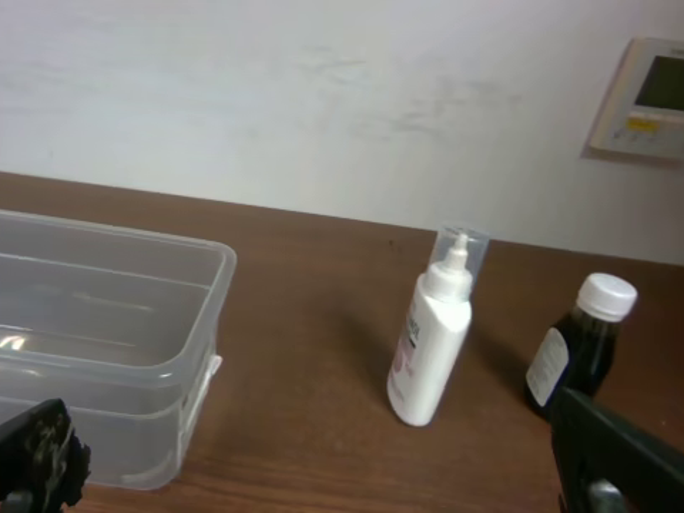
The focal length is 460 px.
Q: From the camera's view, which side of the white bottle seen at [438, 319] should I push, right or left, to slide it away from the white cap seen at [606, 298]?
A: right
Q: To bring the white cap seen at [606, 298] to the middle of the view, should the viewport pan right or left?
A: right
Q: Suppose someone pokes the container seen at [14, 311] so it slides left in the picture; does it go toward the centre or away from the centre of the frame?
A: away from the centre
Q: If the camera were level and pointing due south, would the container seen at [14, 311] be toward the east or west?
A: east
